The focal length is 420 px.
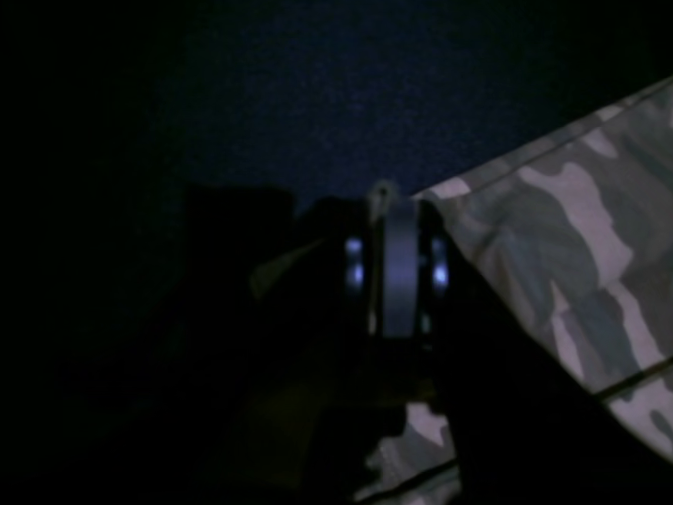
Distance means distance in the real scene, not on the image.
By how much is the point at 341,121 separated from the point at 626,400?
153 millimetres

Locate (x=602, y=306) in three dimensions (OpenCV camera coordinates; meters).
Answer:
(0.101, 0.020, 0.147)

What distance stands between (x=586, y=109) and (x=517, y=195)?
1.76 inches

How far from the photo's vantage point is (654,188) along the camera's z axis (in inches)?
5.65

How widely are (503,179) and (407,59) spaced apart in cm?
6.1

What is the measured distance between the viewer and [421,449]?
5.97 inches

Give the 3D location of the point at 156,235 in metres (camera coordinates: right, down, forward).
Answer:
(-0.069, -0.006, 0.174)

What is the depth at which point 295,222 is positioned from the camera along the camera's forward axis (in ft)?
0.547

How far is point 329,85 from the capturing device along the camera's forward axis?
16.9cm

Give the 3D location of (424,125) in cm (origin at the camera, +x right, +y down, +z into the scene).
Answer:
(3.5, -5.0, 16.2)

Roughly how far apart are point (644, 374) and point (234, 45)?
0.206 meters

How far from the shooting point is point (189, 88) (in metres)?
0.178

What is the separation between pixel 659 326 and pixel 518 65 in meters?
0.114

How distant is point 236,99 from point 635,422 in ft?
0.650

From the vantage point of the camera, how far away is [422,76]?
16.4cm

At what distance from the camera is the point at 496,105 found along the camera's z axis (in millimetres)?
158

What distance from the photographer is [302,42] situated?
0.566ft

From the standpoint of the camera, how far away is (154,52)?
18.1 cm
